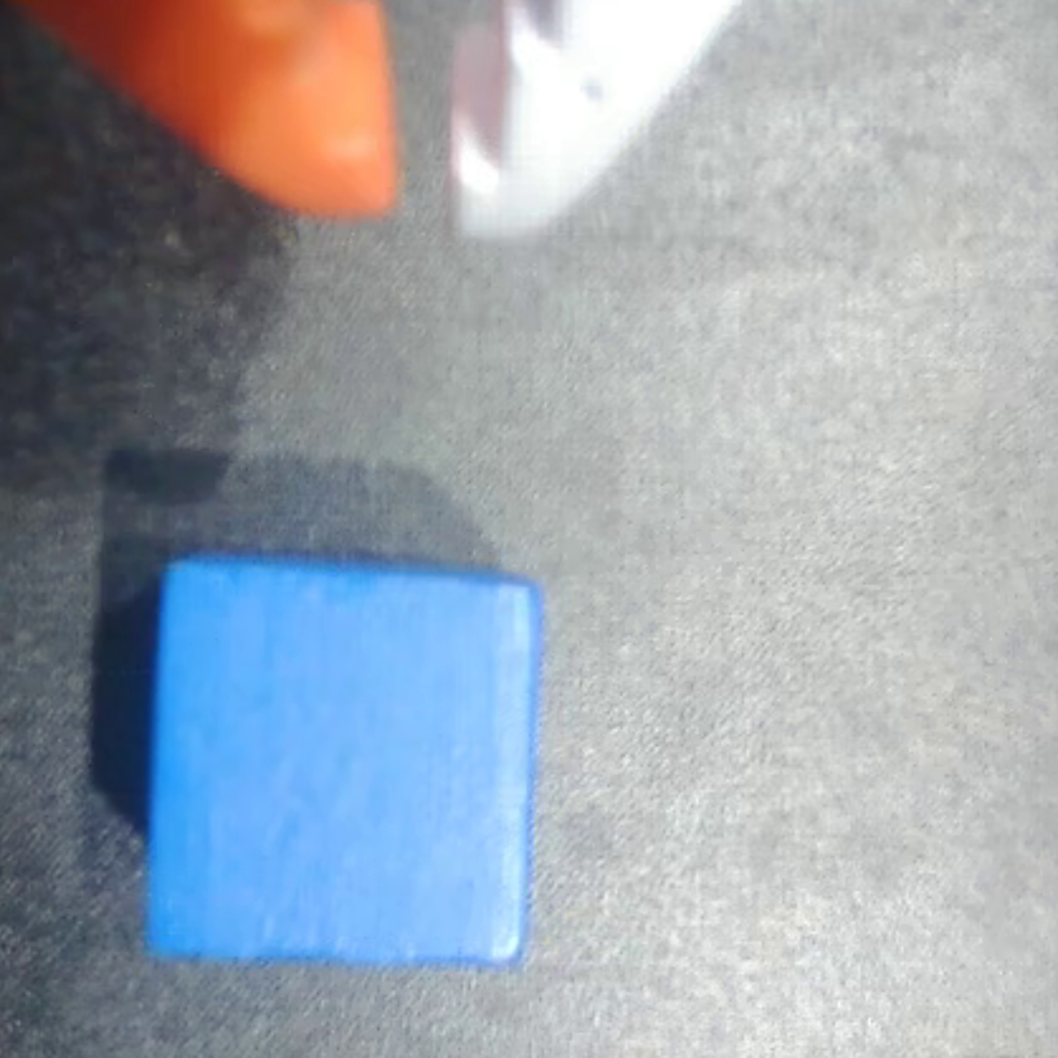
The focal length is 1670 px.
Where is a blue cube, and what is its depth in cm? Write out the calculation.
Position in the image: (340, 760)
Edges: (334, 964), (350, 559)
Size in the image = √((350 − 334)² + (964 − 559)²) = 405 px
Actual size ≈ 3.1 cm
Depth = focal length × actual size / size in the image = 1670 × 3.1 / 405 = 12.8 cm
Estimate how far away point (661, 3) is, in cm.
16.6
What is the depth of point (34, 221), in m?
0.158
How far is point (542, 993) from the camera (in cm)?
15.2
